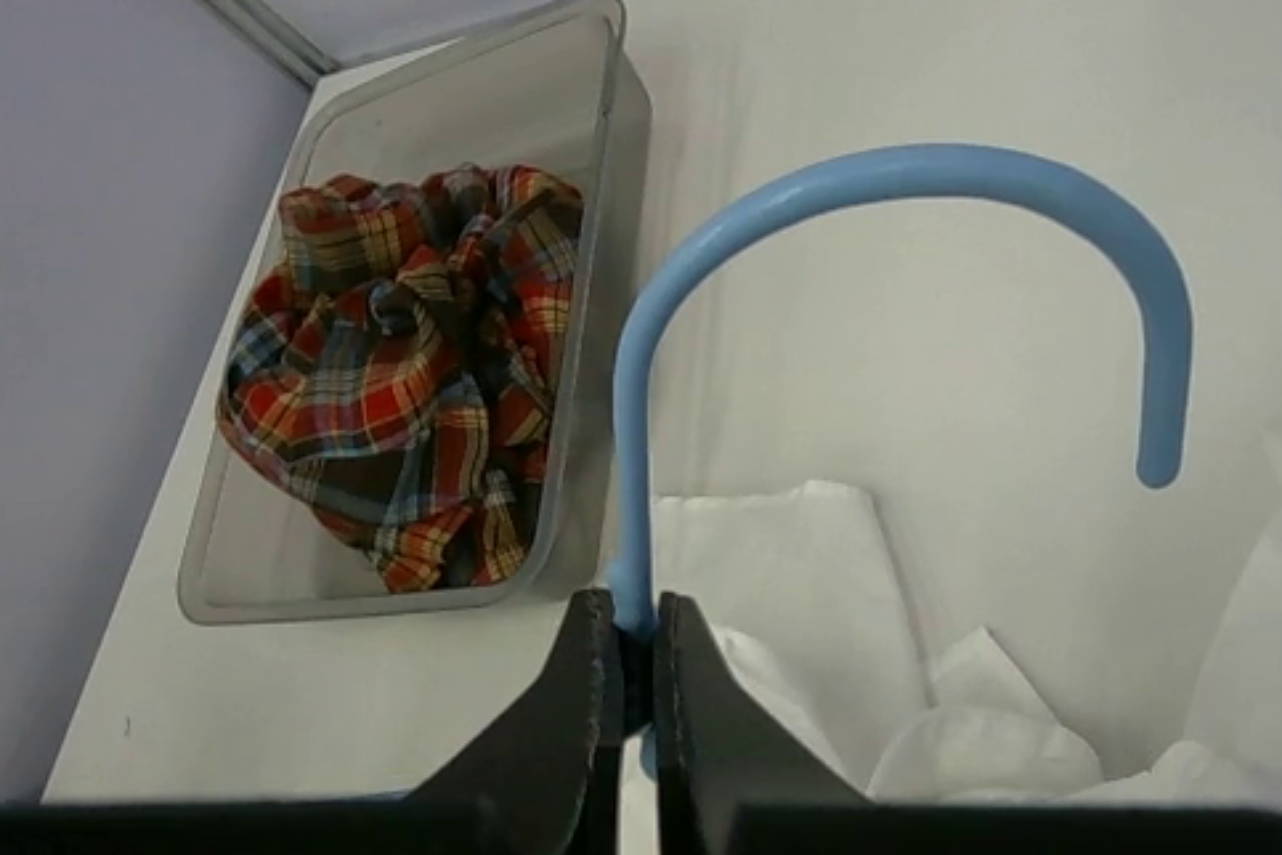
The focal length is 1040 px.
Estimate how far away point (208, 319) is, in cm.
97.1
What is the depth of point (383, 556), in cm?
65.1
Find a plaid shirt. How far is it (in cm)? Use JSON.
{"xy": [391, 373], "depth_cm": 58.1}
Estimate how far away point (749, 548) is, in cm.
56.7
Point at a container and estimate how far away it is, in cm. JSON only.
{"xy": [545, 94], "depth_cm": 75.6}
